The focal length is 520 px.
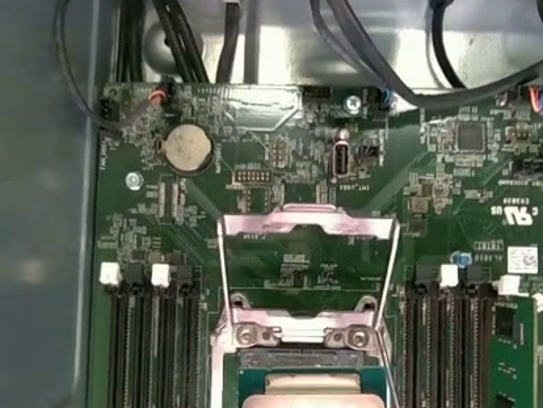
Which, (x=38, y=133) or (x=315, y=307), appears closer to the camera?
(x=38, y=133)

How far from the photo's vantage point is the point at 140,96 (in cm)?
23.3

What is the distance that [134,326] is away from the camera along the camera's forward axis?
21.8 centimetres

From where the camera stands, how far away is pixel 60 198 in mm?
199

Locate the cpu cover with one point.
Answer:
(307, 214)

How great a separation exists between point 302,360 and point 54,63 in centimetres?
13.8

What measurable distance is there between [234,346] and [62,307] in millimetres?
70

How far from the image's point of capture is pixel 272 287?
221mm

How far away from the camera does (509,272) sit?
0.219 metres

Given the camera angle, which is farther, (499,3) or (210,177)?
(499,3)

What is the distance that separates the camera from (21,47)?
0.560ft

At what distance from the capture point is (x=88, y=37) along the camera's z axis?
22.3 centimetres

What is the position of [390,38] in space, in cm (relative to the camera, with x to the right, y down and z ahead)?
(5.6, -7.8, 24.9)

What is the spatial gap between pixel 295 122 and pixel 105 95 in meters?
0.085

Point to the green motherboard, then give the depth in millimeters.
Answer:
[495, 210], 223 millimeters

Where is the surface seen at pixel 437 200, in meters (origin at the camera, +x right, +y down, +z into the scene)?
(0.072, -0.002, 0.224)

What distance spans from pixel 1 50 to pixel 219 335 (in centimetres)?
13.0

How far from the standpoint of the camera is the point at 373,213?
225 millimetres

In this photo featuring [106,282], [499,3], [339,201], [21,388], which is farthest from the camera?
[499,3]
